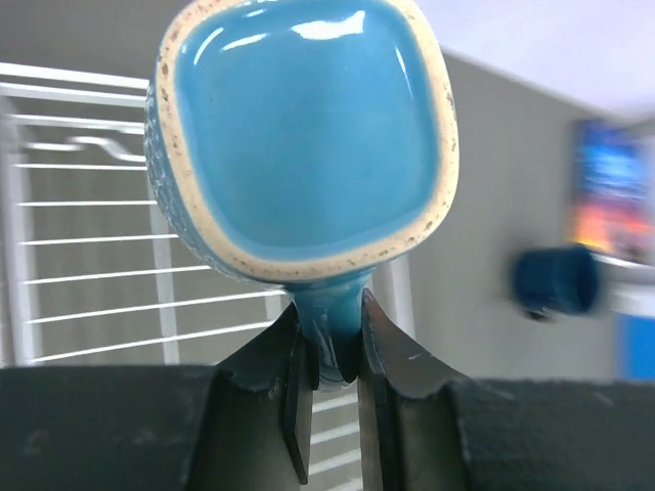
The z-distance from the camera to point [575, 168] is 0.618 meters.
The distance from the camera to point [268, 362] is 0.080 meters.
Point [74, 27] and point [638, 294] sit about 0.824 meters from each other.
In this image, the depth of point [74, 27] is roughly 0.323 meters.
